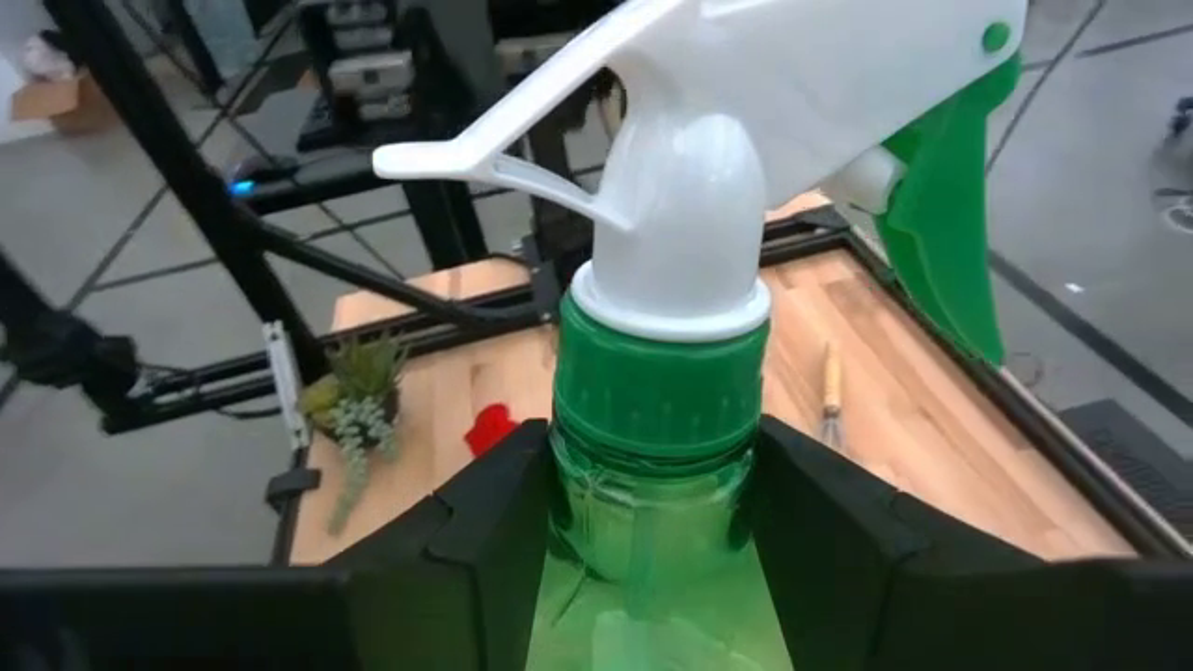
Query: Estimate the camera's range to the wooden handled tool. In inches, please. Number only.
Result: 24.0
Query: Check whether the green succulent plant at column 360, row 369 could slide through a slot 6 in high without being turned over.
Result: yes
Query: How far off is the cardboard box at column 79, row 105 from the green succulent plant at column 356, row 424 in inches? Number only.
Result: 223.0
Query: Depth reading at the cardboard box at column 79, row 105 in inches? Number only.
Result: 179.0
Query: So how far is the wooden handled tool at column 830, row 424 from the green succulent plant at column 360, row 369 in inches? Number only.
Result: 19.4
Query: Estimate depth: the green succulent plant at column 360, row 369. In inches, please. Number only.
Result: 25.4
